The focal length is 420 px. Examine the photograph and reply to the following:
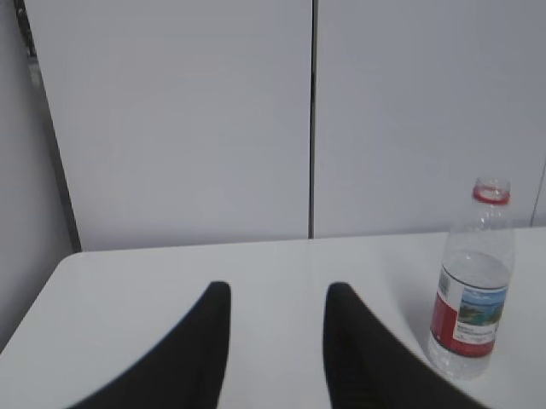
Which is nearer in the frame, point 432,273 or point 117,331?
point 117,331

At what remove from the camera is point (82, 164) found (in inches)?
25.15

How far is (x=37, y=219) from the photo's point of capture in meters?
0.641

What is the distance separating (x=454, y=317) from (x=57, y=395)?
410 mm

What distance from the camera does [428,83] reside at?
62.1 centimetres

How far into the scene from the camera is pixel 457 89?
24.75 inches

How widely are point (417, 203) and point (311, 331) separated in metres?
0.317

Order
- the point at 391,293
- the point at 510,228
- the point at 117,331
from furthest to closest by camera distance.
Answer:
the point at 391,293 > the point at 117,331 > the point at 510,228

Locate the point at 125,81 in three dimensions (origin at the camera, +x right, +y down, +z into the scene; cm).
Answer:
(-20.6, -15.3, 59.1)

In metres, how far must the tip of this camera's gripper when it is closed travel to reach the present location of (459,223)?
0.344

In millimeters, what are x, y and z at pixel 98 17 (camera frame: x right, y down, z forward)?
(-228, -227, 554)

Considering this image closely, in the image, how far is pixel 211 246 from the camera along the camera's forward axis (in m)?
0.693

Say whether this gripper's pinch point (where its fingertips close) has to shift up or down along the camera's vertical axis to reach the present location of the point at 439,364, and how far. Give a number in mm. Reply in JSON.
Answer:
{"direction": "down", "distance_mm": 152}

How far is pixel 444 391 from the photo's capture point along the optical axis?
7.1cm

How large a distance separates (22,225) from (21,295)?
99mm

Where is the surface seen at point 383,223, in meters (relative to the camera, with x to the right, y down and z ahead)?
(0.189, 0.057, 0.720)

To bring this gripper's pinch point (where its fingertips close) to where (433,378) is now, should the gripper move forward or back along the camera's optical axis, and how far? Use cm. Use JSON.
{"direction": "back", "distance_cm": 4.4}

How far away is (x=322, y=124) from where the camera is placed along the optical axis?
635 millimetres

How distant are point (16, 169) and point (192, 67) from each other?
28.2cm

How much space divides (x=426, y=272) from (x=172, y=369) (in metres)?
0.603

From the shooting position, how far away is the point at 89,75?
1.919 ft

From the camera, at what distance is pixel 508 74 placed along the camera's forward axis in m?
0.625

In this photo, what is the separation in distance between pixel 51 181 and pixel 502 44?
28.24 inches

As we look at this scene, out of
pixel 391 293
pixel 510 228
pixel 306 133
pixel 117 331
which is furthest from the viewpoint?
pixel 306 133

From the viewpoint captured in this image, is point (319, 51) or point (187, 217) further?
point (187, 217)

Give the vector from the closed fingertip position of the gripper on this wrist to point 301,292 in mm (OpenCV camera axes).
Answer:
(37, 106, 460)

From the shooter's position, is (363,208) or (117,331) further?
(363,208)
